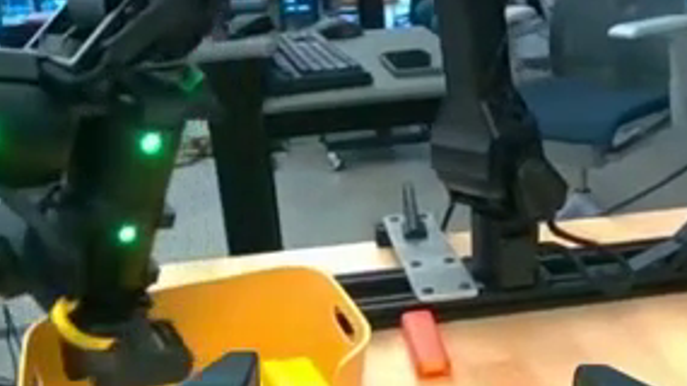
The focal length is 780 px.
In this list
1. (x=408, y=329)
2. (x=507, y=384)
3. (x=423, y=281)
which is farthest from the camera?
(x=423, y=281)

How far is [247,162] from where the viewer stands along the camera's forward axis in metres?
1.182

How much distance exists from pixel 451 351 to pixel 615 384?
50.1cm

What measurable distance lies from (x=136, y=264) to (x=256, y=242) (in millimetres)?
788

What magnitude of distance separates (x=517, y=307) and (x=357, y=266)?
15.9cm

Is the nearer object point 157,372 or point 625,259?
point 157,372

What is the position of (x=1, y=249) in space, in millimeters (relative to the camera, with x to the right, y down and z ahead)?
(-180, 30, 414)

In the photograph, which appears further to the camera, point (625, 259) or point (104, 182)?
point (625, 259)

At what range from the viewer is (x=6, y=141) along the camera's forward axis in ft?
1.235

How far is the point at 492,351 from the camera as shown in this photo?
1.894ft

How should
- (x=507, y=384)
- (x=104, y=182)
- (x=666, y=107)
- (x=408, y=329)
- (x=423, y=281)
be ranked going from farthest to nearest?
(x=666, y=107), (x=423, y=281), (x=408, y=329), (x=507, y=384), (x=104, y=182)

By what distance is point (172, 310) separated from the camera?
21.52 inches

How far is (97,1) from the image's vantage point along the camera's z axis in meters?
0.395

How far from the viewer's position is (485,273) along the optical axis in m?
0.643

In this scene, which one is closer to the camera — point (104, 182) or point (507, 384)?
point (104, 182)

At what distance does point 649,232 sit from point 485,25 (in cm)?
29.8

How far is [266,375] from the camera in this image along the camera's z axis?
550 mm

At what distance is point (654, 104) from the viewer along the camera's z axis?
2324 mm

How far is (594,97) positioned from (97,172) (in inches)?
85.19

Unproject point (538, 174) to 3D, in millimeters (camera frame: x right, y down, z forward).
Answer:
(148, -13, 593)

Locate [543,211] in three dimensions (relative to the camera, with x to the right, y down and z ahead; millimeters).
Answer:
(156, 15, 606)

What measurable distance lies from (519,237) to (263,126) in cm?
60.9

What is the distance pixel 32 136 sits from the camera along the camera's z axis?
1.260 ft
